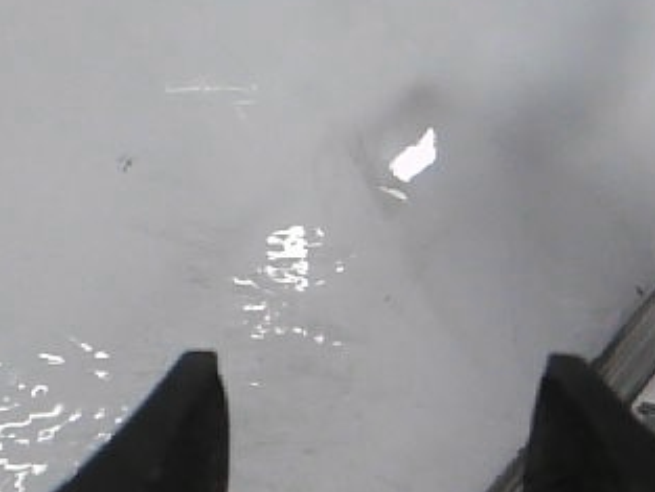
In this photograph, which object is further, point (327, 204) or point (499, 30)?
point (499, 30)

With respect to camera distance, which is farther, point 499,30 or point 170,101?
point 499,30

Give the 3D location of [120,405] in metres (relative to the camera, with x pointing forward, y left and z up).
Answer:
(0.278, 0.053, -0.041)

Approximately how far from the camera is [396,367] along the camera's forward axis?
33.1 cm

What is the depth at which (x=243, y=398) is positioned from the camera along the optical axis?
29.8 cm

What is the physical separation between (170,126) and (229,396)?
0.079m

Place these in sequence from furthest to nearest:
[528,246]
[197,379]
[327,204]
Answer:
[528,246] → [327,204] → [197,379]

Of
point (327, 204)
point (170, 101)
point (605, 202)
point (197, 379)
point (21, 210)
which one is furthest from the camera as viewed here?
point (605, 202)

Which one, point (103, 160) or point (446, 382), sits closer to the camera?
point (103, 160)

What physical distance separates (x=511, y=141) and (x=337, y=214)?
0.089 metres

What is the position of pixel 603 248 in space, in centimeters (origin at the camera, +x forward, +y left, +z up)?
(39.9, -10.8, -0.1)

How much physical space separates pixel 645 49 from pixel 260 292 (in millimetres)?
233

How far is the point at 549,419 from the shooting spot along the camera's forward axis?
0.104 m

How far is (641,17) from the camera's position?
447 mm

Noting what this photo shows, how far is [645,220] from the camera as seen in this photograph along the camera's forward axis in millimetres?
419

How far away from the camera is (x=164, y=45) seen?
304mm

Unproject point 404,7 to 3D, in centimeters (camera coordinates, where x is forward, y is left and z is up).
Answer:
(36.1, -2.8, 8.5)

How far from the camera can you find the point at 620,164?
0.417m

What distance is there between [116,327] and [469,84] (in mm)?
164

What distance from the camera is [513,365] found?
0.359 m

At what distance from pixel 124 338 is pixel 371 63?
128 millimetres

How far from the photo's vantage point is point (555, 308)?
1.238 ft

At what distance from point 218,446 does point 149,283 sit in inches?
7.25
